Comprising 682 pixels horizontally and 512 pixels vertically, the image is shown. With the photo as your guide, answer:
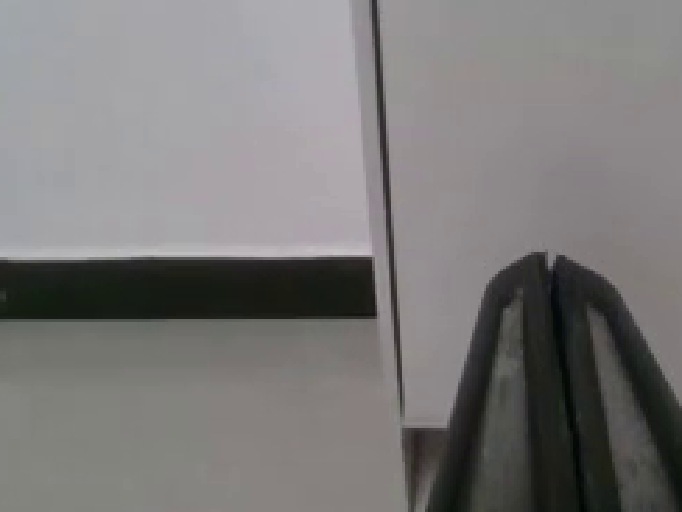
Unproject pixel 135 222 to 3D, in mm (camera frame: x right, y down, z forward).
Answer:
(-187, -29, 896)

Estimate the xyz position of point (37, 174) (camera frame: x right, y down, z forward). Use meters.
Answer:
(-0.265, -0.070, 0.872)

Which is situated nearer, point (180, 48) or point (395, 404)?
point (395, 404)

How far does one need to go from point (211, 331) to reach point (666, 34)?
1.941 ft

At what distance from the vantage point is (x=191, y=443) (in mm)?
828

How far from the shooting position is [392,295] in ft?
1.792

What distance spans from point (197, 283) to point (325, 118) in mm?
222

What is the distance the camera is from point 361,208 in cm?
85.7

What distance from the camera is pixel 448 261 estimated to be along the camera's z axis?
1.732 ft

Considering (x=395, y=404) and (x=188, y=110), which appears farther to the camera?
(x=188, y=110)

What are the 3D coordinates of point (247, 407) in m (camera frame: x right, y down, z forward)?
(-0.083, 0.139, 0.852)

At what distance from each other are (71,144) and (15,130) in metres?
0.046

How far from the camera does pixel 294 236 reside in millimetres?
890

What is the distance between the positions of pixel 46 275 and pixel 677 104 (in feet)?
2.170

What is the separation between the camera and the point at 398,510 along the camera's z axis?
29.39 inches

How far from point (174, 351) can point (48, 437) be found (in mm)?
136

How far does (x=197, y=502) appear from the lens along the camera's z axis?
2.563 feet

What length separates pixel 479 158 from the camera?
0.483 metres

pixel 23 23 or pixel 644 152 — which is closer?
pixel 644 152

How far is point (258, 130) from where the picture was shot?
821 millimetres

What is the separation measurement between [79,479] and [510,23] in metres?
0.567
